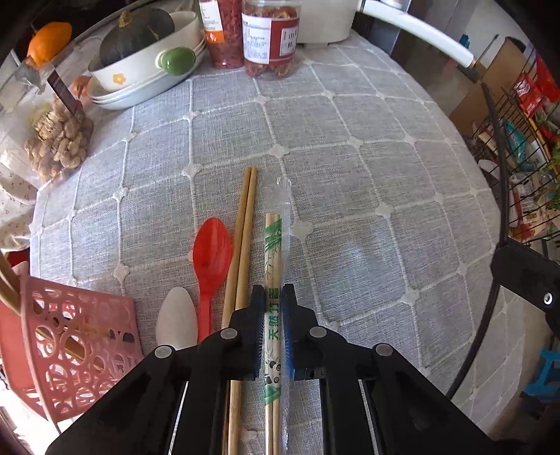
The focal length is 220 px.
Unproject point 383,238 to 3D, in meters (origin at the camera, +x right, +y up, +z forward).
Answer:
(0.085, -0.002, 0.152)

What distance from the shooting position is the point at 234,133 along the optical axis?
0.577ft

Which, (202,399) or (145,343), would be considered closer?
(202,399)

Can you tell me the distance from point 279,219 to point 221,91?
0.172 m

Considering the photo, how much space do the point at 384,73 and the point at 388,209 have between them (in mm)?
237

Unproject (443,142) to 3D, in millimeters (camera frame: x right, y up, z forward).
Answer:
(209, 115, 184)

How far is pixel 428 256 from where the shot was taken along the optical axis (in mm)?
147

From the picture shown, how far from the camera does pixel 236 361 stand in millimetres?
69

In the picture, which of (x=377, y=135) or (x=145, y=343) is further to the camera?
(x=377, y=135)

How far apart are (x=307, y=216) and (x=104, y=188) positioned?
194 mm

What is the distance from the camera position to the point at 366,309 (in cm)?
13.6

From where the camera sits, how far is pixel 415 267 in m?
0.145

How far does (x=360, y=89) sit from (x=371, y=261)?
20.6 centimetres

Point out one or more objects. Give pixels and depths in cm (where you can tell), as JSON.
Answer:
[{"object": "wire rack", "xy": [525, 147]}, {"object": "white spoon", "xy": [176, 319], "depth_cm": 12.4}, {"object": "pink perforated utensil basket", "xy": [81, 350]}, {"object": "red plastic spoon", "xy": [212, 252], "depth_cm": 13.8}, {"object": "green squash", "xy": [135, 36]}, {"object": "wrapped bamboo chopsticks", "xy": [274, 252], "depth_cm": 12.7}]

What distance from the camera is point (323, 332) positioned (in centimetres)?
7.9

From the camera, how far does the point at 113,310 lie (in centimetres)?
10.7

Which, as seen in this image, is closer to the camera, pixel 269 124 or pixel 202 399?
pixel 202 399

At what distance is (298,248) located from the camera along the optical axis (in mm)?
149
